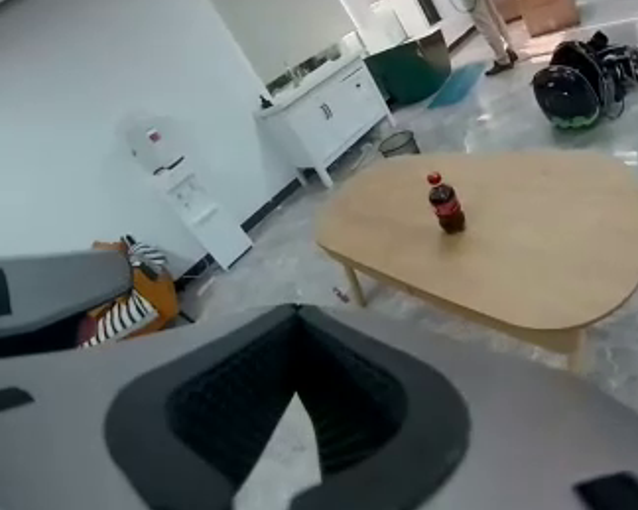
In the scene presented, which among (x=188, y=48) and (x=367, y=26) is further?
(x=367, y=26)

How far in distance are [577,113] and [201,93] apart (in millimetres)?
2553

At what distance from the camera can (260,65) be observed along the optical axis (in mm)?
2361

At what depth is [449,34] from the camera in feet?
11.121

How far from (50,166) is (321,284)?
2.102m

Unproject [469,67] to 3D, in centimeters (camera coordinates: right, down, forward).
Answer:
(169.1, -191.2, 260.2)

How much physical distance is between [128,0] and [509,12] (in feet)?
15.357

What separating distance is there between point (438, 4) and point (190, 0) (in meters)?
3.772

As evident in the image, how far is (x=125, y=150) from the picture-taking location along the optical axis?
6.227 feet

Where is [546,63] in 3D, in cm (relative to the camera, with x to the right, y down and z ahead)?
(193.8, -142.0, 178.4)

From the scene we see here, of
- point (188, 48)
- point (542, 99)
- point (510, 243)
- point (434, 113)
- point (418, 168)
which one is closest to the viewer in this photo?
point (510, 243)

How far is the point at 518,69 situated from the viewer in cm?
197.8

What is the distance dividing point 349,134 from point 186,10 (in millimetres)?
1775

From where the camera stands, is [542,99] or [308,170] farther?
[308,170]

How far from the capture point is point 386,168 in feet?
3.679

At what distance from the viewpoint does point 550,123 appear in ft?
4.530

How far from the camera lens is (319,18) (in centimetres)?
251.8

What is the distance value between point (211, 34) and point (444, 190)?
95.27 inches

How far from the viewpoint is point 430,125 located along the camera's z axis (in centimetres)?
219.7

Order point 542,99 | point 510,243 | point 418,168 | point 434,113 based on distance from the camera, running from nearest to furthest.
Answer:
point 510,243 < point 418,168 < point 542,99 < point 434,113

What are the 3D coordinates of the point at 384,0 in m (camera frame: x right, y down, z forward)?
(0.938, -3.225, 2.909)

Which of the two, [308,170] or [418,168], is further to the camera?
[308,170]

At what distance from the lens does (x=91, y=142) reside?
5.760ft
